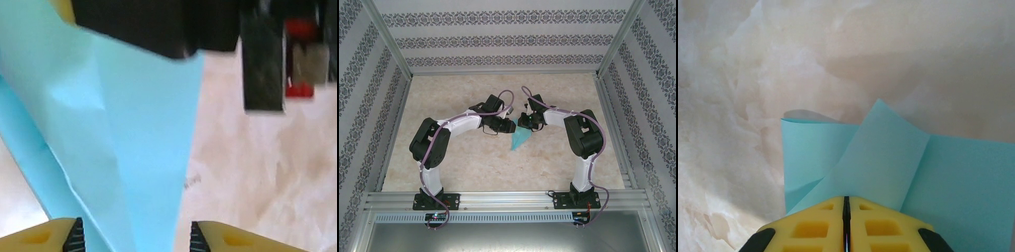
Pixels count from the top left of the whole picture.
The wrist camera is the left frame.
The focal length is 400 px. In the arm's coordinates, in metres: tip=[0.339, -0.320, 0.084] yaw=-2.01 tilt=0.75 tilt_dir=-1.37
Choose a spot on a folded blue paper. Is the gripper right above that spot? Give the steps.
Folded blue paper: pixel (111, 141)
Spot straight below the gripper: (28, 180)
Gap right in the image: about 0.035 m
Gap up in the image: about 0.012 m
Image right, in the arm's axes = (cos(yaw), sin(yaw)) = (cos(-2.01), sin(-2.01)) = (-0.425, -0.905)
Image up, in the arm's axes = (-sin(yaw), cos(yaw)) = (0.905, -0.425)
Move = gap right * image right + gap up * image up = 0.035 * (-0.425, -0.905) + 0.012 * (0.905, -0.425) = (-0.004, -0.037) m
Goal = tip + move = (0.339, -0.320) + (-0.004, -0.037) = (0.335, -0.357) m
Distance to move = sqrt((-0.004)^2 + (-0.037)^2) = 0.037 m
Lined up (within 0.02 m)? 0.037 >= 0.02, so no
